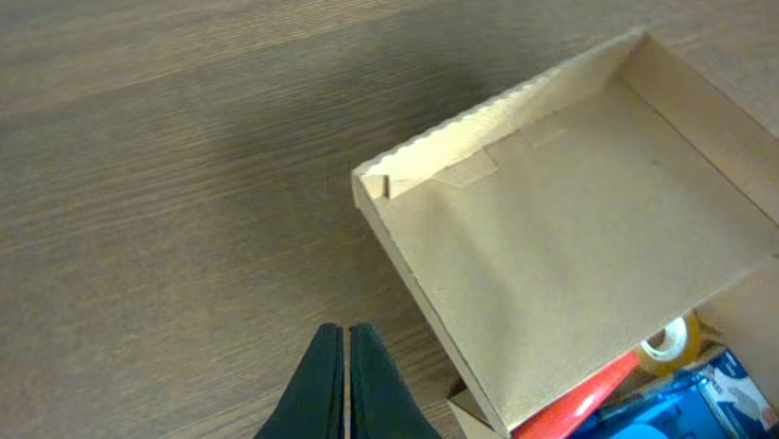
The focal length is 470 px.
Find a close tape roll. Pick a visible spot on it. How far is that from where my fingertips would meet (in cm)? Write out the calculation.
Where the fingertips would meet: pixel (348, 346), depth ≈ 9.5 cm
Close tape roll: pixel (664, 357), depth ≈ 31.2 cm
Ahead = object depth - fingertip depth = 31.2 - 9.5 = 21.7 cm
Right of the fingertips ≈ 21.0 cm
Down from the fingertips ≈ 8.5 cm
Distance = sqrt(ahead^2 + right^2 + down^2) = sqrt(21.7^2 + 21.0^2 + 8.5^2) = 31.4 cm
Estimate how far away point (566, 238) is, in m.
0.25
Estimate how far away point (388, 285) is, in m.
0.33
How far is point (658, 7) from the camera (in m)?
0.41
